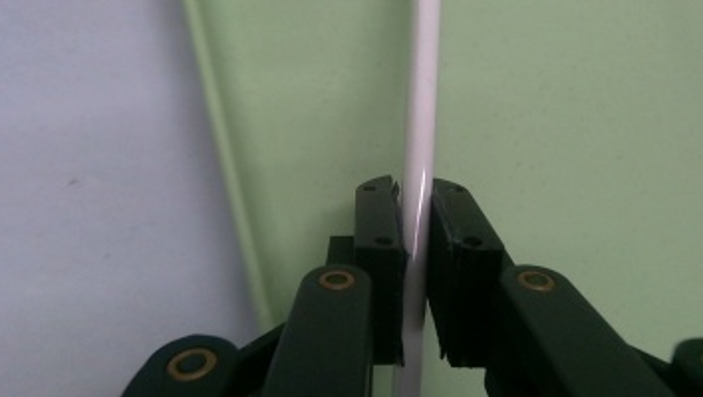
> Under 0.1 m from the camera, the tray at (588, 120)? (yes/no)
No.
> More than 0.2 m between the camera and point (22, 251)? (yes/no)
No.
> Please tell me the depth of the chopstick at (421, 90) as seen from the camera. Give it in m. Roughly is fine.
0.10
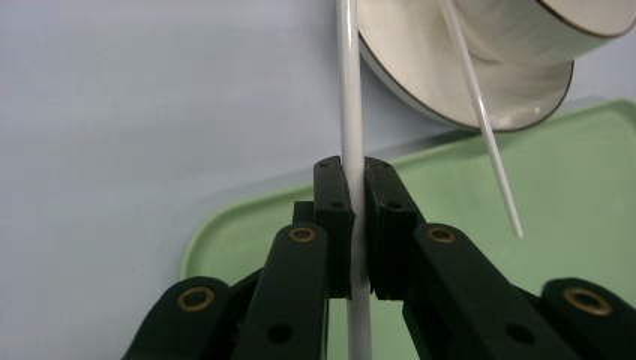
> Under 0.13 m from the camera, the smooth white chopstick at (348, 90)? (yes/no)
Yes.
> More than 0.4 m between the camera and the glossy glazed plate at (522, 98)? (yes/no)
No.
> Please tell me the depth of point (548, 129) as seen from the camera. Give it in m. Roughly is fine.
0.24
